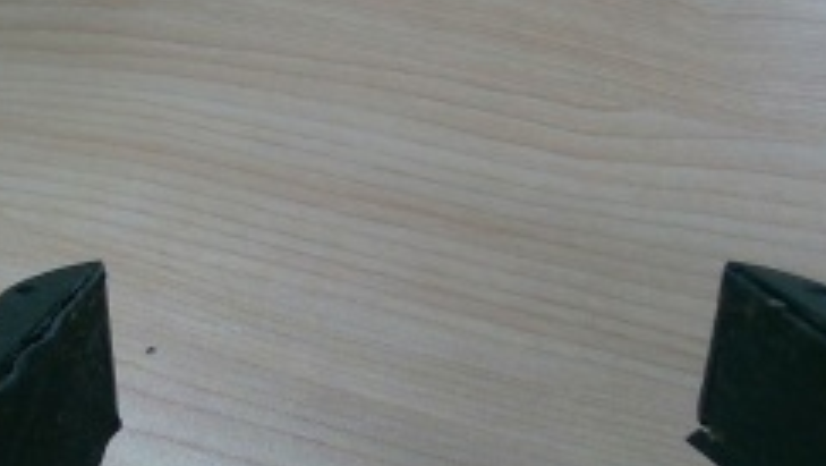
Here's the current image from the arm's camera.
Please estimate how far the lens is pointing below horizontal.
52°
